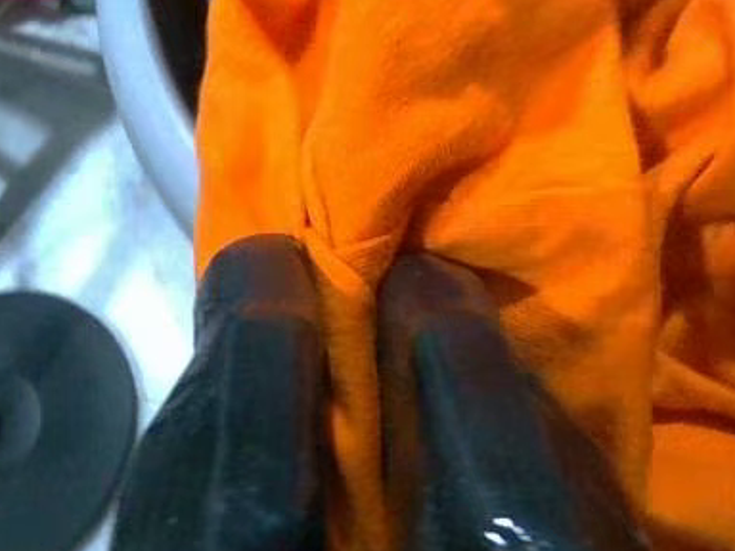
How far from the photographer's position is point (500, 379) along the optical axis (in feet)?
0.23

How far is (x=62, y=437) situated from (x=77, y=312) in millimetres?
130

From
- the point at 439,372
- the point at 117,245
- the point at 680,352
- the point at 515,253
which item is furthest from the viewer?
the point at 117,245

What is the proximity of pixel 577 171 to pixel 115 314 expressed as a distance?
77.4 cm

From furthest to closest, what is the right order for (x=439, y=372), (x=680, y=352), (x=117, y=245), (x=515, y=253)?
(x=117, y=245) → (x=680, y=352) → (x=515, y=253) → (x=439, y=372)

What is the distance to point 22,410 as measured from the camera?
0.75 m

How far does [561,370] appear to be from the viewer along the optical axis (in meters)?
0.10

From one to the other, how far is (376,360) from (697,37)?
0.200ft

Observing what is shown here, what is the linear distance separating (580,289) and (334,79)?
38mm

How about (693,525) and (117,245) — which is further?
(117,245)

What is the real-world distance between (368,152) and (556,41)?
27mm

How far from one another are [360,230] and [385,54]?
0.02 metres

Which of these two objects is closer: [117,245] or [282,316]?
[282,316]

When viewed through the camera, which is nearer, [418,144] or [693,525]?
[418,144]

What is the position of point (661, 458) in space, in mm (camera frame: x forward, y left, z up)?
(112, -40, -25)

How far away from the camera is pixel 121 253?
835mm

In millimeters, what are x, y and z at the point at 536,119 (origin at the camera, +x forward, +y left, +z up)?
(95, -20, 19)

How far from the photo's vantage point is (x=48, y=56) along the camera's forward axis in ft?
3.14

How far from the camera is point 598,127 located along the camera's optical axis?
95mm

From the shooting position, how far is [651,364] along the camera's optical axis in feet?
0.32

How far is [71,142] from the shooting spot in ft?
2.95

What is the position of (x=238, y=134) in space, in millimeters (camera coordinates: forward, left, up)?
(112, 19, 21)

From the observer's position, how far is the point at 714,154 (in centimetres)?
10.1
